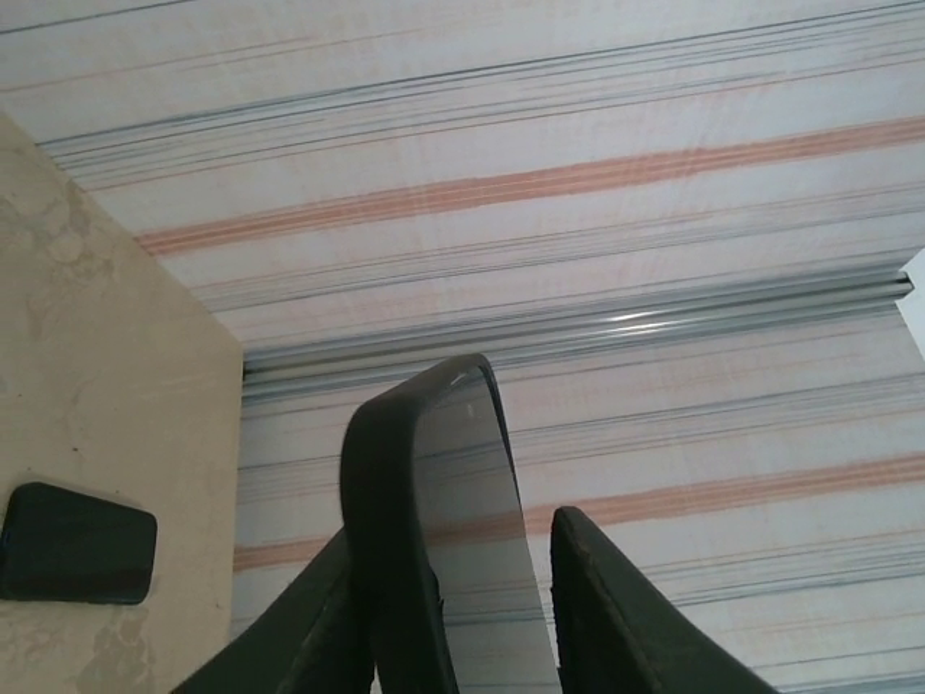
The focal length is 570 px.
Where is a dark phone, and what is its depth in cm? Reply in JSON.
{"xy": [72, 548], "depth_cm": 40.6}
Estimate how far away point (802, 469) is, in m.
0.724
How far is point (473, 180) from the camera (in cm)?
54.1
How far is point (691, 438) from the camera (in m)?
0.752
